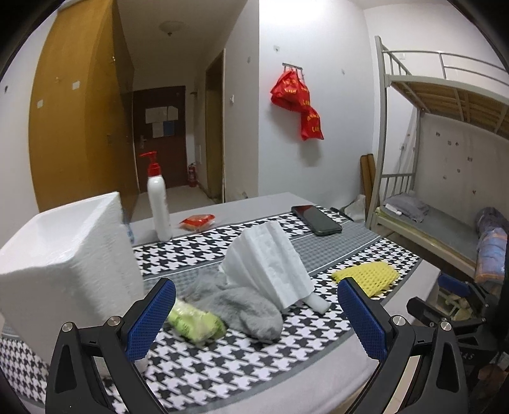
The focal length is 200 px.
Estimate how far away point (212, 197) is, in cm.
299.8
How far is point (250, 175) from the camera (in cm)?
162.4
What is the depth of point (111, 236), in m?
0.17
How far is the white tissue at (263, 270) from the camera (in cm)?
26.7
